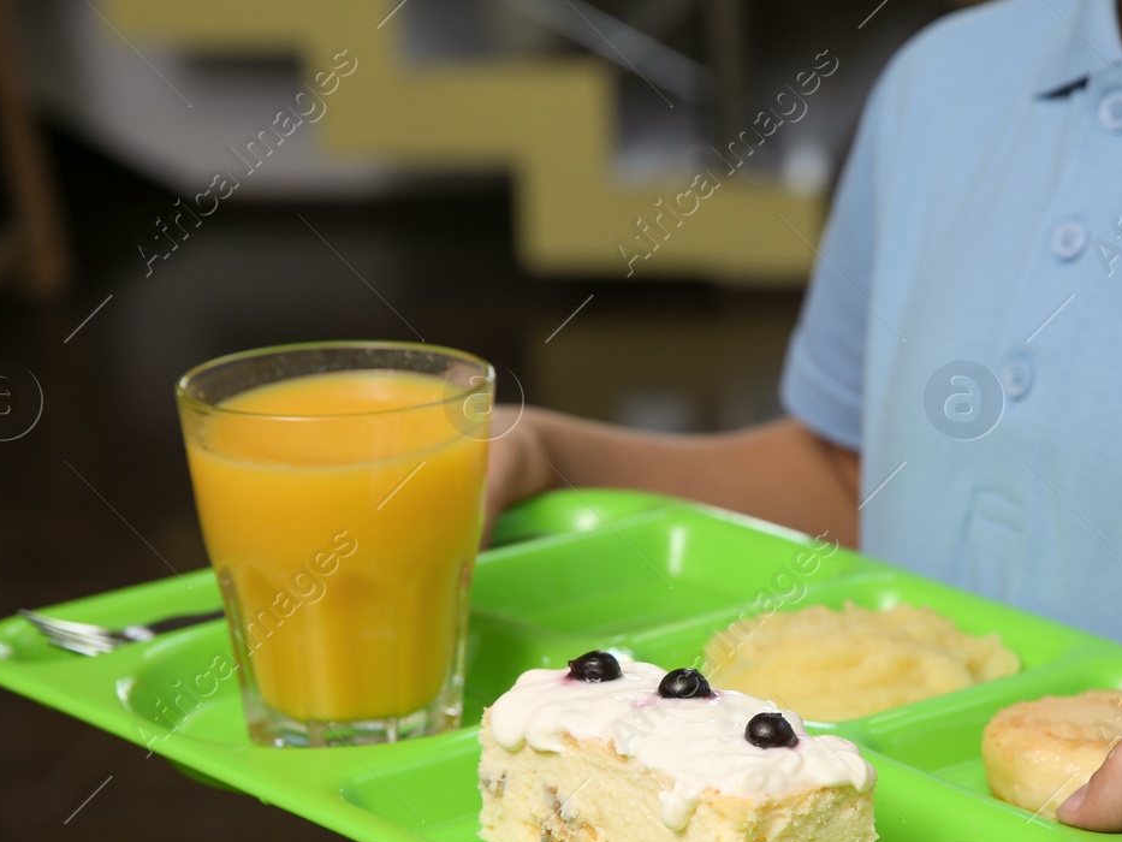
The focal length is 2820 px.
the shirt sleeve seen at (839, 297) ↔ the metal fork seen at (108, 635) distance: 24.5 centimetres
the glass of orange juice seen at (342, 528) to the slice of cake seen at (678, 805) dist: 15.9 centimetres
the glass of orange juice seen at (342, 528) vs the slice of cake seen at (678, 805) depth delta: 11.7 centimetres
the green plastic tray seen at (669, 626) depth from viewpoint: 76.1 centimetres
the mashed potato seen at (852, 660) vs the point at (850, 241) closest: the mashed potato seen at (852, 660)
the shirt sleeve seen at (839, 297) depth estimate: 85.1 centimetres
the metal fork seen at (108, 635) camera depth: 75.3 centimetres
